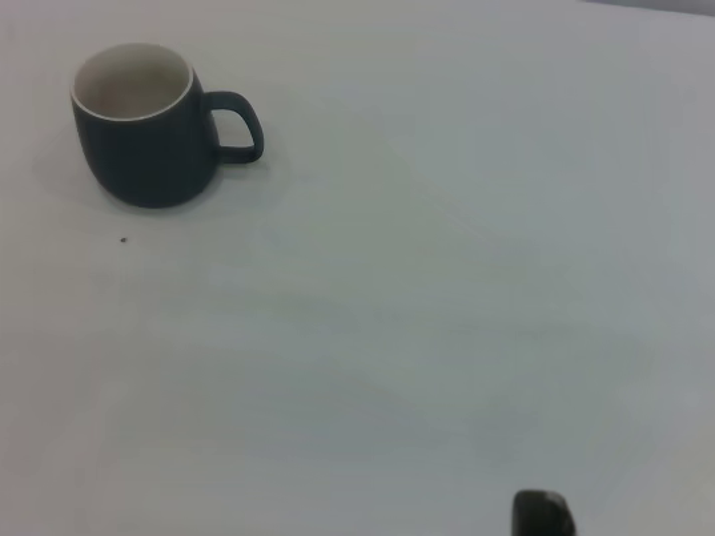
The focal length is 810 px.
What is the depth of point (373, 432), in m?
0.519
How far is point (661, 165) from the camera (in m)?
0.647
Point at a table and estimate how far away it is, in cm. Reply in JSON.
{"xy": [521, 291], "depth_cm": 57.9}
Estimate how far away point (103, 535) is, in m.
0.480
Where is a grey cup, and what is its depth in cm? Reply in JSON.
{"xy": [145, 134], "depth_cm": 54.2}
